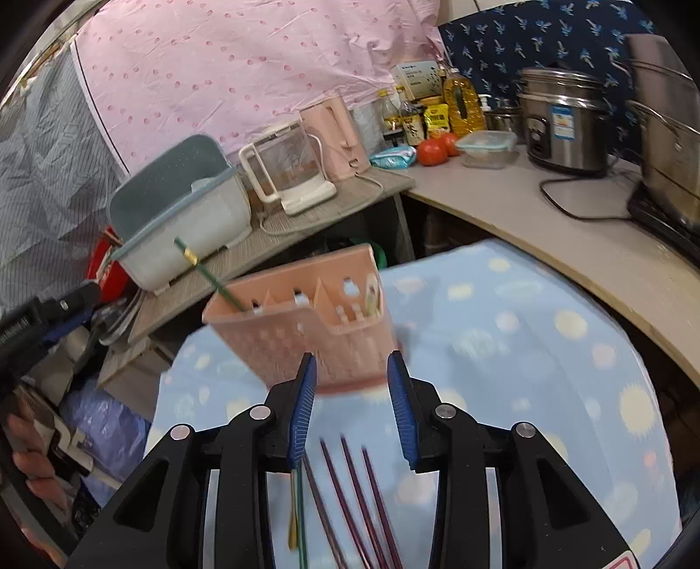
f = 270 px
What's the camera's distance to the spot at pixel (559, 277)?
31.4 centimetres
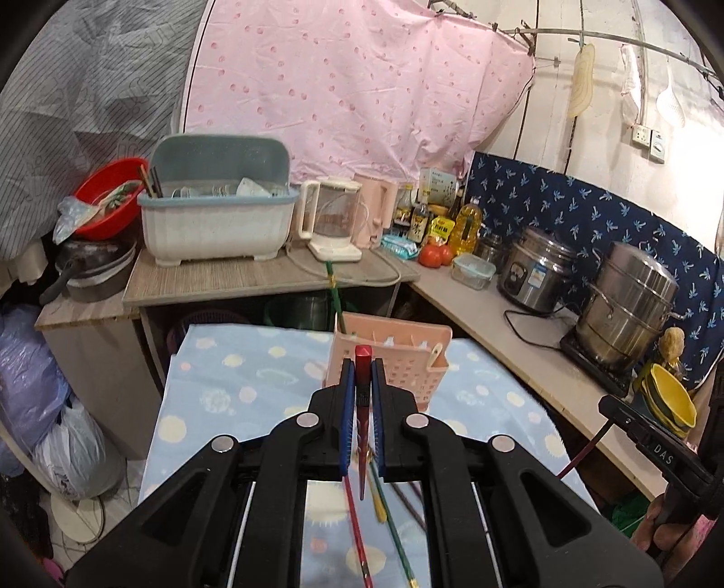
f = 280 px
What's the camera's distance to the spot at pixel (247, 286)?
57.6 centimetres
